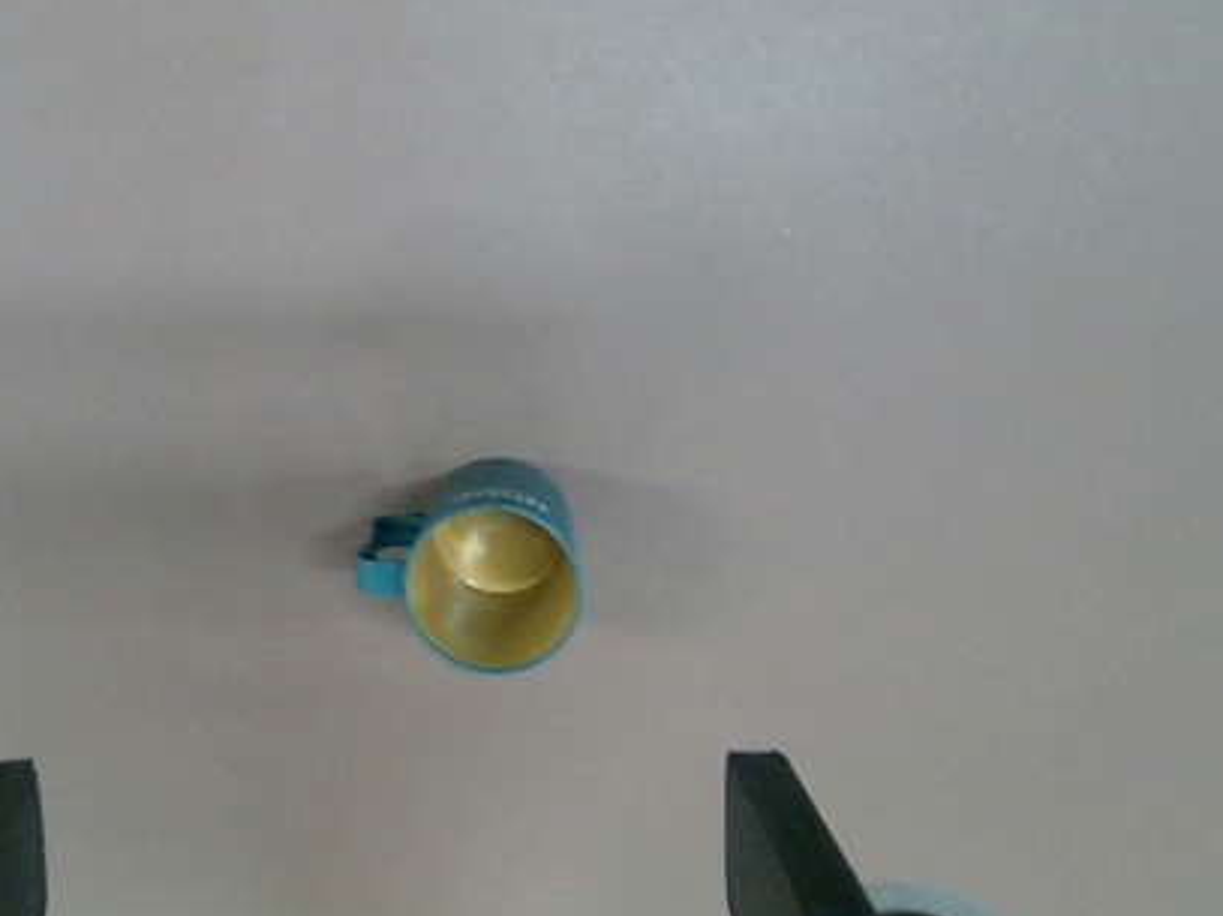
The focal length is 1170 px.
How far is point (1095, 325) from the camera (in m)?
0.580
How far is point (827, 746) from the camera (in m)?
0.626
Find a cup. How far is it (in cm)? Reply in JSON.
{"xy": [485, 572], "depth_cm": 60.9}
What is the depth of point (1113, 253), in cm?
57.3
